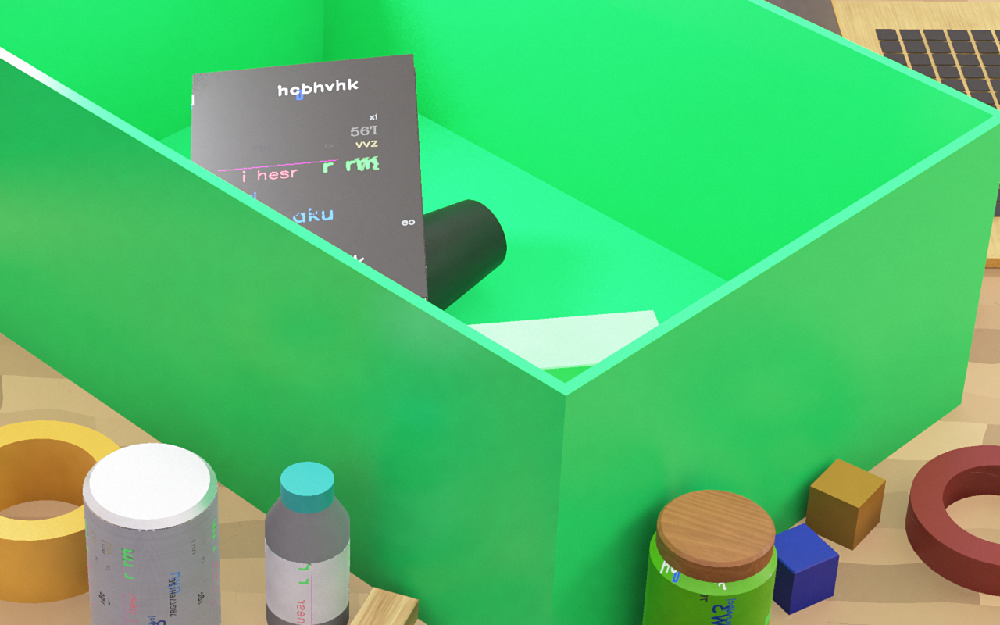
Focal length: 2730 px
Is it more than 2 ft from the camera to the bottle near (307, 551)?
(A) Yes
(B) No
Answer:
A
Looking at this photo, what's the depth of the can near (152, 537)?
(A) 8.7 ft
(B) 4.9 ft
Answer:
B
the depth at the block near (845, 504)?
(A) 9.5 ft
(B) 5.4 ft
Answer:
B
